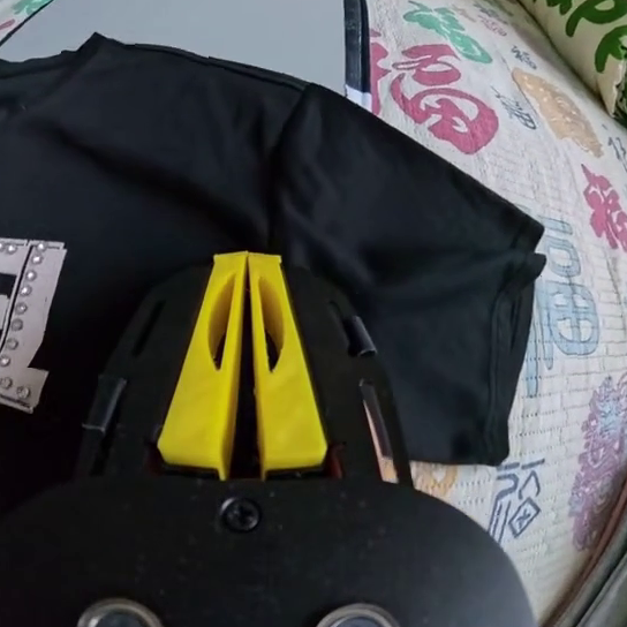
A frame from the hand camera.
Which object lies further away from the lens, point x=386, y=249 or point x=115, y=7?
point x=115, y=7

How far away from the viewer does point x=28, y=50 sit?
25.8 cm

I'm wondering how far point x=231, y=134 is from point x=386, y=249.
16.6 cm

